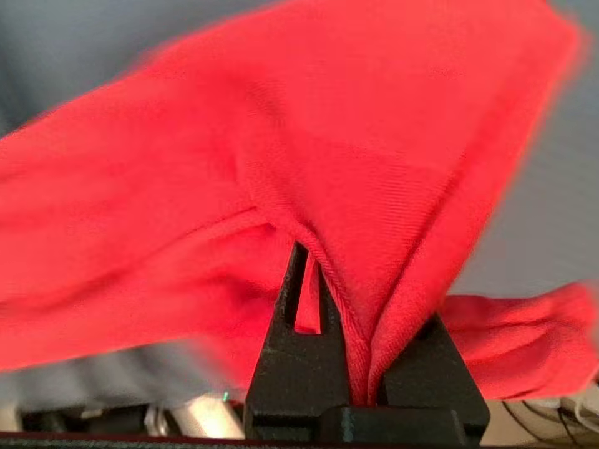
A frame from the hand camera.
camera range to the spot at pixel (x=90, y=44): 9in
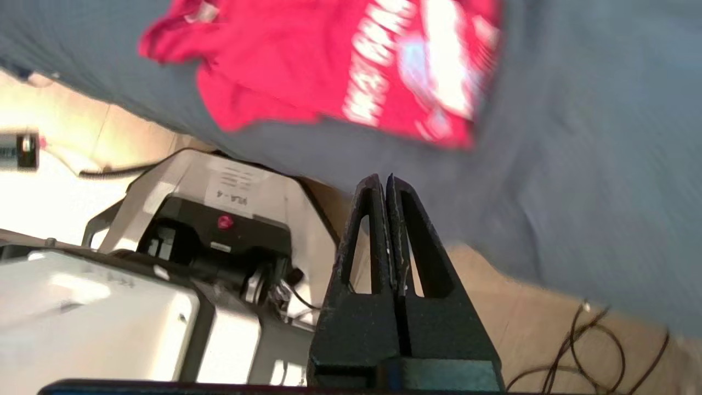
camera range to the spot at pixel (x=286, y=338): 16in
